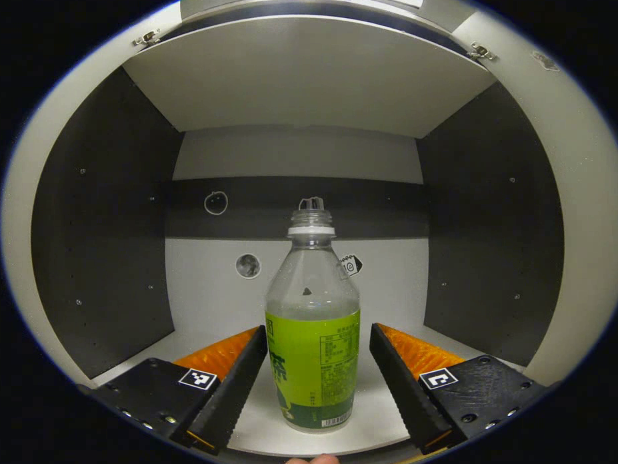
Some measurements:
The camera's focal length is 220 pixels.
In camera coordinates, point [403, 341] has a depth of 10.8 cm.
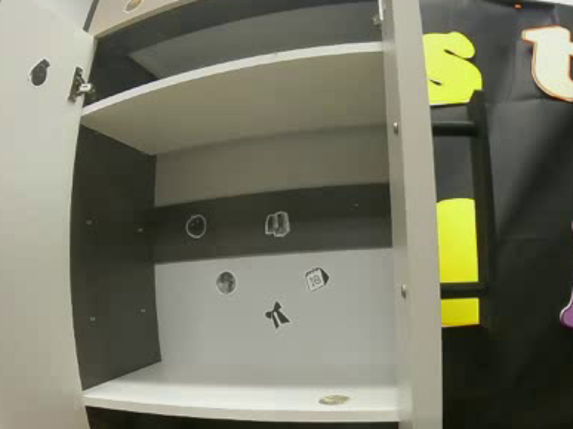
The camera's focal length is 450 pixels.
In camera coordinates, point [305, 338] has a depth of 72.7 cm.
